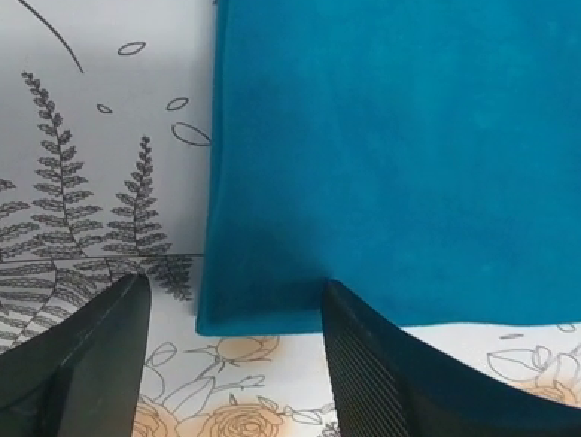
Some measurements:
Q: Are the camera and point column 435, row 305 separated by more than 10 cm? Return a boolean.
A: True
